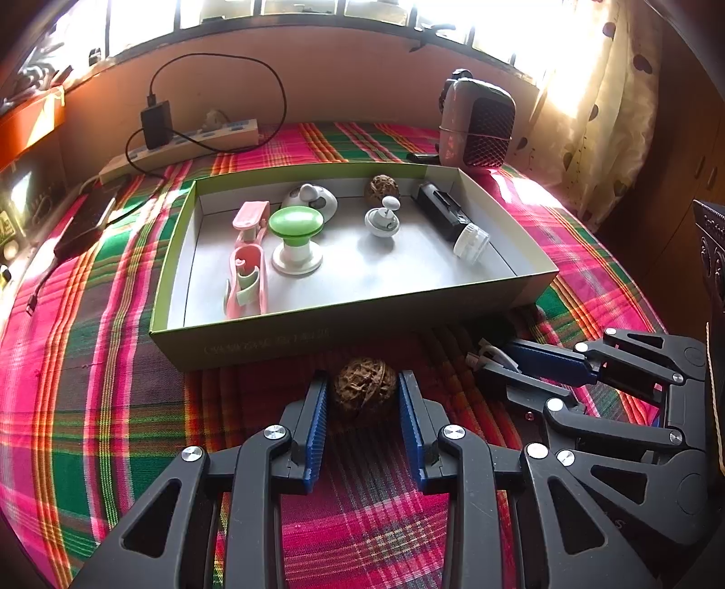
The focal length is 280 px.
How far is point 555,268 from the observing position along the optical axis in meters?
0.16

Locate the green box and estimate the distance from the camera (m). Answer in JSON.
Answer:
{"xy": [317, 335], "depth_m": 0.125}

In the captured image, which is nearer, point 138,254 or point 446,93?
point 138,254

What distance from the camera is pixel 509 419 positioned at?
126 mm

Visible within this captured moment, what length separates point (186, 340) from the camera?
3.95 inches

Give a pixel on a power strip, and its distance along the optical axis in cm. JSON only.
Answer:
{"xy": [181, 147], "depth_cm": 27.1}

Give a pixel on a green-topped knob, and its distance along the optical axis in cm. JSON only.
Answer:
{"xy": [297, 236], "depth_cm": 14.6}

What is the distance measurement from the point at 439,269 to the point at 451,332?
5.3 centimetres

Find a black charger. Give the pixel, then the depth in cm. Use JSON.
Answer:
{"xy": [157, 123], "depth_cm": 24.0}

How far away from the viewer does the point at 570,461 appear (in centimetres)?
6.1

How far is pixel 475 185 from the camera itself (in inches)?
8.75

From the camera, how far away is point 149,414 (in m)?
0.10

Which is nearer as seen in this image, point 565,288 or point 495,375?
point 495,375

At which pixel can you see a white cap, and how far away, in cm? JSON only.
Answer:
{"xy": [472, 243], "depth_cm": 18.2}

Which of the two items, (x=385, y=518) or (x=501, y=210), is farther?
(x=501, y=210)

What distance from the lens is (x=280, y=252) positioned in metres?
0.17

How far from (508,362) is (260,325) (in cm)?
12.1

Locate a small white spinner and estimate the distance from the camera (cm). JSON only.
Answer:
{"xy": [383, 218], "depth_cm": 18.8}

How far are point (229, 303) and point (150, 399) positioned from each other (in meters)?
0.07

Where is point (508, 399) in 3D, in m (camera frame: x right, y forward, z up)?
(0.066, 0.109, -0.041)

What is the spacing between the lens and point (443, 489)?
65mm

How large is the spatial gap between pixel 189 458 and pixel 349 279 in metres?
0.13

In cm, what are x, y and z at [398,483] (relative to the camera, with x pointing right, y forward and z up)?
(1.6, 10.3, -7.6)
